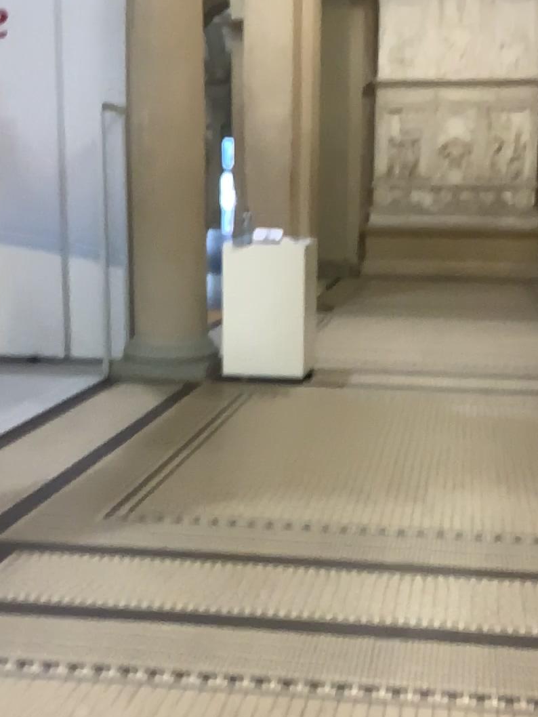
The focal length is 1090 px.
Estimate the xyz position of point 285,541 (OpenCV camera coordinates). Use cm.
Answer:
(7, 75, 443)

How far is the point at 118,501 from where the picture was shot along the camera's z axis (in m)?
4.93

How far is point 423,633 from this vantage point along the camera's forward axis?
11.6 ft

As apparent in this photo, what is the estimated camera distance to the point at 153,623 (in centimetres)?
363

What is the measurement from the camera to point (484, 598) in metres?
3.83

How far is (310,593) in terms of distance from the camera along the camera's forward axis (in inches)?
154

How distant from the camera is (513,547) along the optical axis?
4312mm

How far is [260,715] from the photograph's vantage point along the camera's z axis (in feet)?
9.82

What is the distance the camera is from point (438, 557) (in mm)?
4244

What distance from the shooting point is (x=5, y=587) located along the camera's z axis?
154 inches
